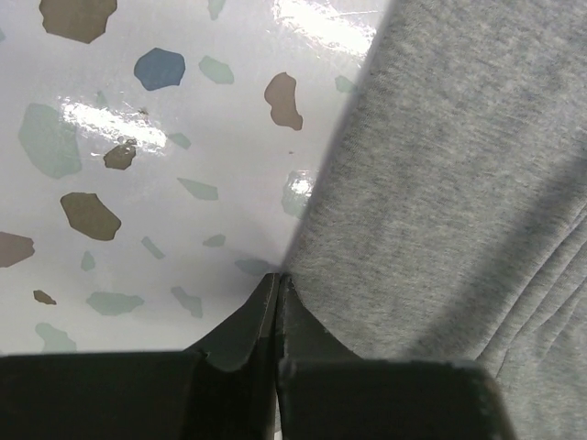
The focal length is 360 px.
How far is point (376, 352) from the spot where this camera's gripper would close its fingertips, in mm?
61

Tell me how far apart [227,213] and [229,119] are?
34 millimetres

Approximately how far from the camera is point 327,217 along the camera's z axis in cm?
14.3

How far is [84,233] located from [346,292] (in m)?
0.105

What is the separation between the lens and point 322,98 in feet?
0.406

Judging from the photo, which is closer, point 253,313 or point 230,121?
point 253,313

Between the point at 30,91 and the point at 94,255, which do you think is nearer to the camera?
the point at 30,91

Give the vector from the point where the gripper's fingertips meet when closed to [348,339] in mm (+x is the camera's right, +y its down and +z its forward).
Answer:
(31, 29, 15)

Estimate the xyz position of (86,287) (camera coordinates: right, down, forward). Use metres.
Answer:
(-0.083, 0.025, 0.138)

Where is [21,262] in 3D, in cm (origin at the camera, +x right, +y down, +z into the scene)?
(-10.2, 1.5, 13.0)

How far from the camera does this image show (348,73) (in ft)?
0.399

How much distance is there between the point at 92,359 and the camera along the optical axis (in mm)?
33

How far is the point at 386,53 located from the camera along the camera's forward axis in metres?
0.121

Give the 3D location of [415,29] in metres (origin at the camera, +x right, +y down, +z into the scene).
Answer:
(0.039, -0.065, 0.119)

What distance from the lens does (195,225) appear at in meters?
0.135

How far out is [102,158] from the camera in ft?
0.393

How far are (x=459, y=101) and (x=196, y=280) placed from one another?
0.401ft

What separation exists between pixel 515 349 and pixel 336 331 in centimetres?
9.8

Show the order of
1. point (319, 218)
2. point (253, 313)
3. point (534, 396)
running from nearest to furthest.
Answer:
point (253, 313) < point (319, 218) < point (534, 396)

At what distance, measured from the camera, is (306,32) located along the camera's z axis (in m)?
0.114

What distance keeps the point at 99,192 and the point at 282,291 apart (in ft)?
0.239

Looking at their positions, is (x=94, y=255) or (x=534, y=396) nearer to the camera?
(x=94, y=255)

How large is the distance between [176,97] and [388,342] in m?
0.137

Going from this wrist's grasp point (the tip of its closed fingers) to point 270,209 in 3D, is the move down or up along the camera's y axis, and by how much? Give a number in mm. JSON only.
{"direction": "up", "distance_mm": 30}

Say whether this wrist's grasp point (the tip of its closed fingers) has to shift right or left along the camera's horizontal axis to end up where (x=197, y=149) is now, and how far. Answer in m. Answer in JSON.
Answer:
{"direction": "left", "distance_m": 0.027}

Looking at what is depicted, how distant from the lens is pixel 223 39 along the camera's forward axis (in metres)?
0.111

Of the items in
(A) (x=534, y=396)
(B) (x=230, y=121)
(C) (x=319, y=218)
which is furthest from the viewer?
(A) (x=534, y=396)
